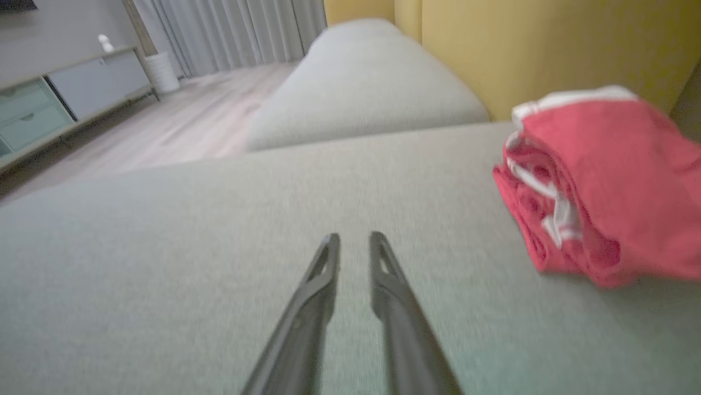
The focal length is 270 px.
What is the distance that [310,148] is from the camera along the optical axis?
411mm

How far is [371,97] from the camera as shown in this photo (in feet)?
2.004

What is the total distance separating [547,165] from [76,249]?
1.562 feet

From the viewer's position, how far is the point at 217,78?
3080 millimetres

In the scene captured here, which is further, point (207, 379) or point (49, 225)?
point (49, 225)

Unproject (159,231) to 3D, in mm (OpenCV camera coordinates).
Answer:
(-205, 13, 285)

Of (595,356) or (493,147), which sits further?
(493,147)

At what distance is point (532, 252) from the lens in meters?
0.205

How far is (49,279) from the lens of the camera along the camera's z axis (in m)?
0.256

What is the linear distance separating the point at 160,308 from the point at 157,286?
0.98 inches

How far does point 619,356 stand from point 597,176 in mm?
109

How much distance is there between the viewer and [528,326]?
6.67 inches

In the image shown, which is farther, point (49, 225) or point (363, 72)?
point (363, 72)

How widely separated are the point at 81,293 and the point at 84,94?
2546 mm

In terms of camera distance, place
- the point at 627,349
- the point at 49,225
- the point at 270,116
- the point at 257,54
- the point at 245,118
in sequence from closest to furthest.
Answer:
the point at 627,349 < the point at 49,225 < the point at 270,116 < the point at 245,118 < the point at 257,54

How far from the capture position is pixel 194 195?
1.099 feet

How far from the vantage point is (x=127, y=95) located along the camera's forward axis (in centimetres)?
224.2

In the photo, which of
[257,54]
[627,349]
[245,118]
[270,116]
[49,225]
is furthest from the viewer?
[257,54]

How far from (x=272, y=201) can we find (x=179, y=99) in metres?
2.960

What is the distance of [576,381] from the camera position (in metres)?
0.146

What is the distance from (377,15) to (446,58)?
1.826m

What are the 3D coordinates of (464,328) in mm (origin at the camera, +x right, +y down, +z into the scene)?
(73, 71, 173)

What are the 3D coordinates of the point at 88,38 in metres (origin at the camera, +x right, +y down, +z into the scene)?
(-2.277, -1.571, 2.191)
